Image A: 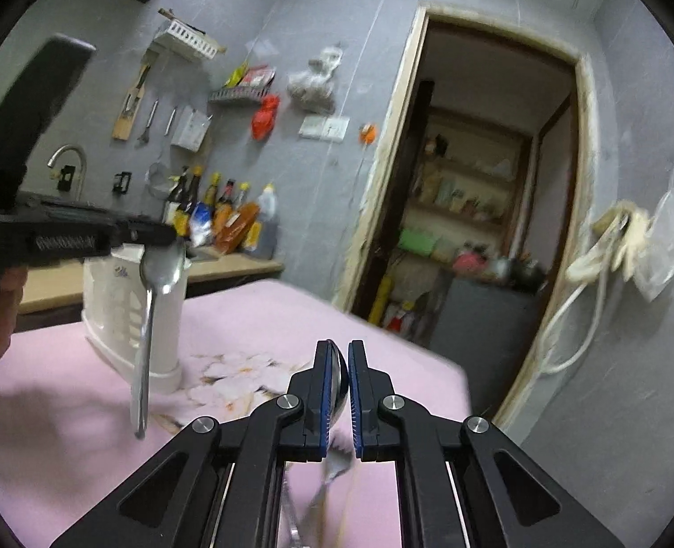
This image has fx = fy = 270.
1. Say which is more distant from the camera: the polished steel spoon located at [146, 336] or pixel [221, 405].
Pixel [221, 405].
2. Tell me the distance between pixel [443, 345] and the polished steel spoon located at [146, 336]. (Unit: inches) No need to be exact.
About 47 inches.
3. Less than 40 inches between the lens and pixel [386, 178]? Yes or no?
Yes.
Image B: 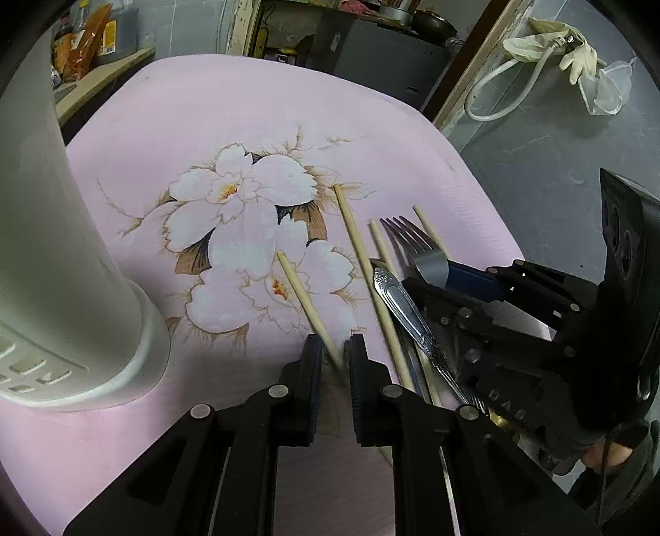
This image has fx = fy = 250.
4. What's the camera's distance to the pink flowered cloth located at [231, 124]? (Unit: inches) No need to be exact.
About 7 inches.
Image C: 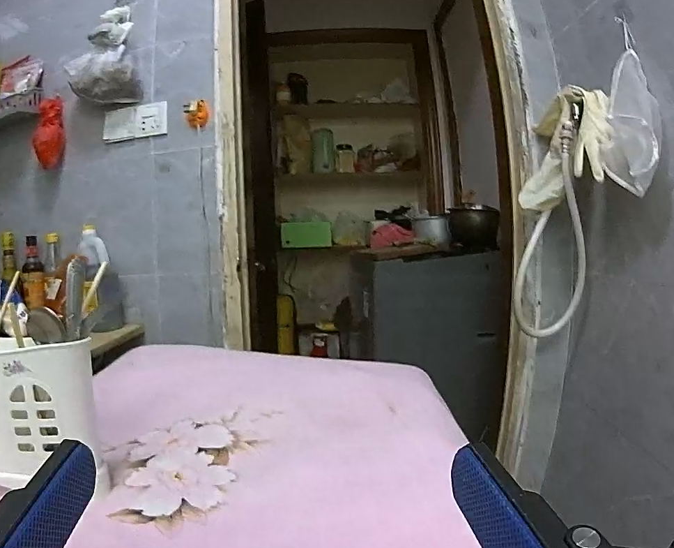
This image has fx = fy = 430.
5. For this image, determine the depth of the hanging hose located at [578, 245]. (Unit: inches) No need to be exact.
About 33 inches.
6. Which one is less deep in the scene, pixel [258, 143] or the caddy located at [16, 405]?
The caddy located at [16, 405].
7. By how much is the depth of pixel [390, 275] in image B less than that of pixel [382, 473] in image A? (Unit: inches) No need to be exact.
2 inches.
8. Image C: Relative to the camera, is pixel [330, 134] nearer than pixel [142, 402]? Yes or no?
No.
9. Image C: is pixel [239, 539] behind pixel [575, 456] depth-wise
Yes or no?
No.
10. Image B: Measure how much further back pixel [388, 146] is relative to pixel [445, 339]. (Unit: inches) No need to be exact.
About 4 inches.
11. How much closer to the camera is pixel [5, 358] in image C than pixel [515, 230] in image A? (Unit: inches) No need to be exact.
56 inches.
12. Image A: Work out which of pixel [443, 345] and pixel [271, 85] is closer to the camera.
Pixel [271, 85].
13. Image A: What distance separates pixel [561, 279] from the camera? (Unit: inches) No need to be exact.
About 26 inches.
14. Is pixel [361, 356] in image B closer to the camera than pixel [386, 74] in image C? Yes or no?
Yes.
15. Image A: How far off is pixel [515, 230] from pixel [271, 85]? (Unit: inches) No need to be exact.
About 71 inches.
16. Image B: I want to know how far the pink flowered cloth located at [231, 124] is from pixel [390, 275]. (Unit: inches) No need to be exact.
About 7 inches.
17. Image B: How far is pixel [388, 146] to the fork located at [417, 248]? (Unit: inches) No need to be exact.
About 5 inches.
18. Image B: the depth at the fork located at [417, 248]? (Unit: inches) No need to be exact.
About 6 inches.
